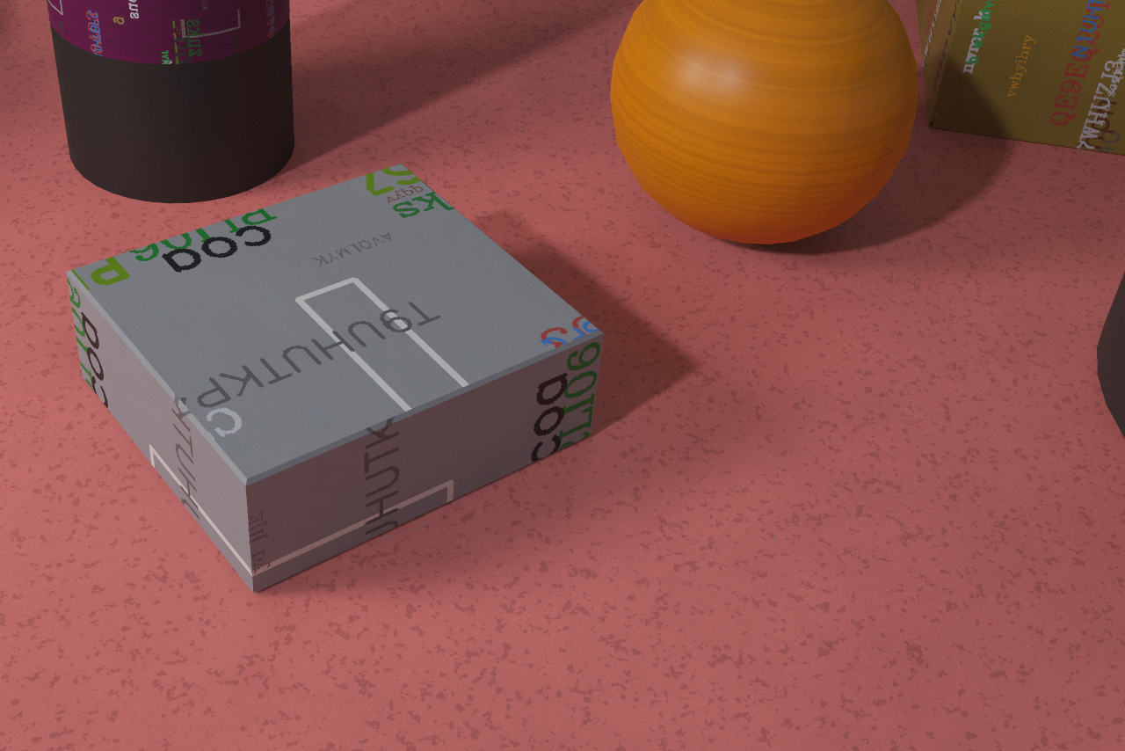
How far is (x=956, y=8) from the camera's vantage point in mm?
433

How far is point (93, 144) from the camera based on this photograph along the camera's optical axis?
38.4 cm

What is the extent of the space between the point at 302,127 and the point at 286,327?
0.435 ft

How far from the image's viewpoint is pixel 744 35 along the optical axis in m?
0.349

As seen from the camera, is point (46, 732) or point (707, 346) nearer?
point (46, 732)

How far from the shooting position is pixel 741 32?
35.0 centimetres

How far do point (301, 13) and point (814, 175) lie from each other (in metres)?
0.197

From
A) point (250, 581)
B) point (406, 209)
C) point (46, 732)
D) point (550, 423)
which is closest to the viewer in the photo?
point (46, 732)

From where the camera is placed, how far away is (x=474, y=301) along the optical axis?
0.318m

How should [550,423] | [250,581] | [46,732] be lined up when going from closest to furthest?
[46,732]
[250,581]
[550,423]

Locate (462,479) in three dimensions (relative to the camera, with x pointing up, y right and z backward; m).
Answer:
(-0.022, -0.021, -0.312)

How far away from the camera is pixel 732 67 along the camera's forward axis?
0.349 meters

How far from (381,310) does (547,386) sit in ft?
0.124

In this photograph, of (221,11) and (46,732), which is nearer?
(46,732)

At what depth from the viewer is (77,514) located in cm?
30.3

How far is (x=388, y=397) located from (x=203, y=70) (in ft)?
0.400

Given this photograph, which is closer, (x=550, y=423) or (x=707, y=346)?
(x=550, y=423)

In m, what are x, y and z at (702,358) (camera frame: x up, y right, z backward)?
(0.004, 0.033, -0.358)

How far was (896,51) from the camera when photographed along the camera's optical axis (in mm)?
361

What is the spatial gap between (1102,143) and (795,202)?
13.6 centimetres

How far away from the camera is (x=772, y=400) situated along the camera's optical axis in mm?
348

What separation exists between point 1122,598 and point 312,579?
0.538 feet

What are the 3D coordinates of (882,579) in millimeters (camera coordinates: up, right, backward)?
(-42, 65, -307)
